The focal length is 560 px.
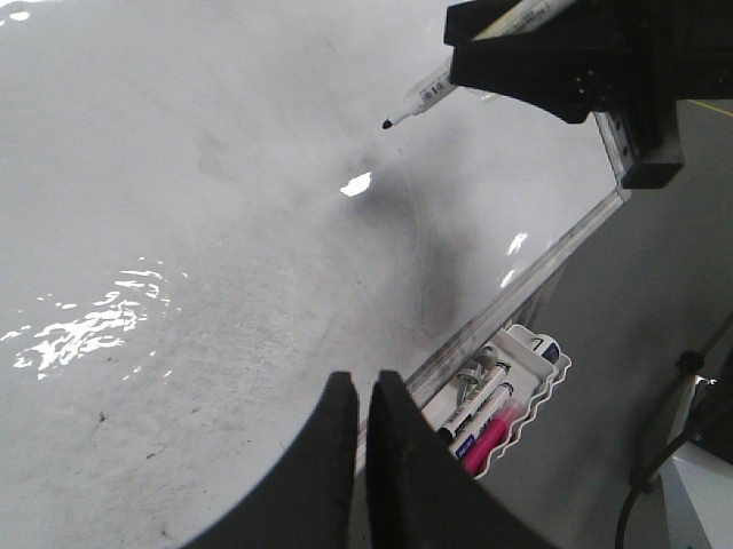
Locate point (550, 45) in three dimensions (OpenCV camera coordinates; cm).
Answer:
(8.4, -9.4, 26.0)

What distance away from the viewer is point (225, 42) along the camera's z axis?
29.2 cm

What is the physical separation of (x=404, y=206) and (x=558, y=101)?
122 mm

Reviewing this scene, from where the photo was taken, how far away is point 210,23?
288 millimetres

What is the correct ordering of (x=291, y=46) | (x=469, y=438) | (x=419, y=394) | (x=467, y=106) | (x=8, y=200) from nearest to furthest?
(x=8, y=200) < (x=291, y=46) < (x=419, y=394) < (x=467, y=106) < (x=469, y=438)

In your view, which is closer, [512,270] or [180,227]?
[180,227]

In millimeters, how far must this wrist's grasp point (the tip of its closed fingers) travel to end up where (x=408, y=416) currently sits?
26

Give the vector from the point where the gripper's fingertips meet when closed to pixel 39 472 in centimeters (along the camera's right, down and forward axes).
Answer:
(-12.1, 4.9, 9.4)

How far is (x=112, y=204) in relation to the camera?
0.795ft

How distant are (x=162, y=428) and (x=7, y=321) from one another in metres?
0.075

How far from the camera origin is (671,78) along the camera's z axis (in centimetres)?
25.1

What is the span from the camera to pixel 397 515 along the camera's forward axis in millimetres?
70

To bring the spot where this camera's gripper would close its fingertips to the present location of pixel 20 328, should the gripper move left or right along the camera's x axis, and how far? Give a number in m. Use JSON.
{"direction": "left", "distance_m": 0.129}

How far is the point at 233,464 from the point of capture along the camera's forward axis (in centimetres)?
26.3

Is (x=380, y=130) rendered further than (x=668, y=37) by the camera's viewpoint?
Yes

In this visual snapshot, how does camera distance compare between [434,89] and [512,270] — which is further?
[512,270]

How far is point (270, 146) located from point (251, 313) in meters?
0.090

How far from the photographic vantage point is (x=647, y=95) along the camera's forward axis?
252 mm

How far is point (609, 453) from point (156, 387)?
1.514 m

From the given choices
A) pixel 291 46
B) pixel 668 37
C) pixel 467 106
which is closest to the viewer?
pixel 668 37

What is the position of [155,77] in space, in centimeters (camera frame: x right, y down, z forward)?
(-9.8, -8.1, 26.3)

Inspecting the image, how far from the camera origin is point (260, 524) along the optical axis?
6.4 cm

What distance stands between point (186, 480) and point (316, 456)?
0.195 metres

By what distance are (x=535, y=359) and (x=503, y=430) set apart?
10.2cm

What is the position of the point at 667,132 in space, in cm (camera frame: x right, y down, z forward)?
(13.0, -5.2, 24.6)

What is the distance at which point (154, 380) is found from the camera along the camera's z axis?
0.244m

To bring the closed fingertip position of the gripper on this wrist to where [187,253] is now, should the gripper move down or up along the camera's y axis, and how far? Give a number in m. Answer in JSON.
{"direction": "up", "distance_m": 0.032}
